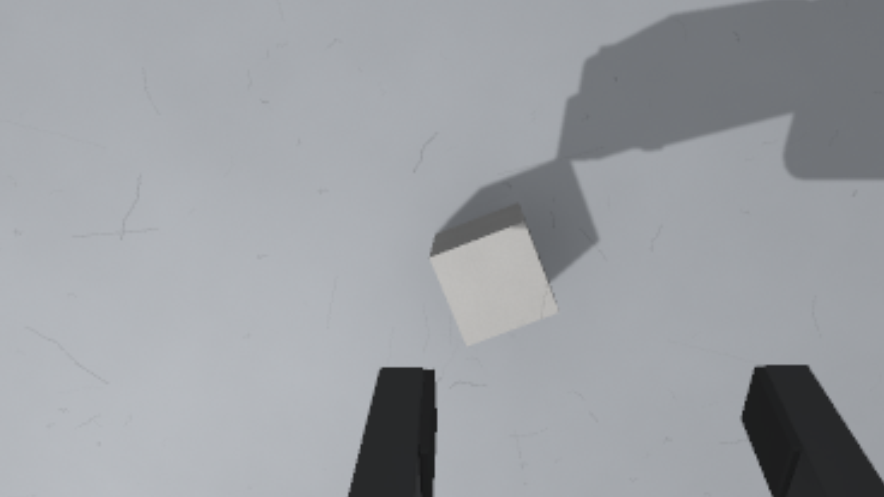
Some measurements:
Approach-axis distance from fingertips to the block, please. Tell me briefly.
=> 5.4 centimeters along the approach axis.
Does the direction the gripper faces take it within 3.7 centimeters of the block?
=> Yes.
